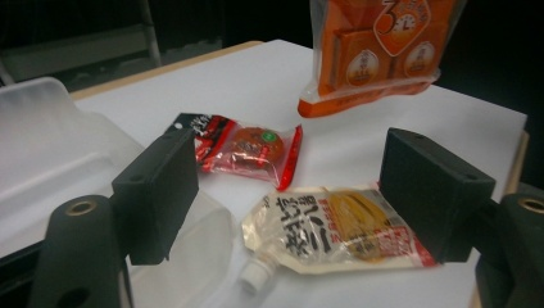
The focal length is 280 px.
(1) Next, the distance between pixel [248, 62] and the spouted pouch at [334, 231].
Solution: About 16.6 in.
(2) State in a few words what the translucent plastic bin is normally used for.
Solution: Holding or storing items
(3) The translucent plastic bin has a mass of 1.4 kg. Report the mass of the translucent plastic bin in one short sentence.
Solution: The translucent plastic bin has a mass of 1.4 kg.
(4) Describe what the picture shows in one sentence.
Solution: A black two-fingered gripper is over a white table that holds a clear plastic bin, a small red packet and a pouch with a white cap, with an orange package at the top right.
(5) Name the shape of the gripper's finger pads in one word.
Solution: Rectangular
(6) The spouted pouch at [334, 231] is how far from the camera?
Solution: About 8.9 in.
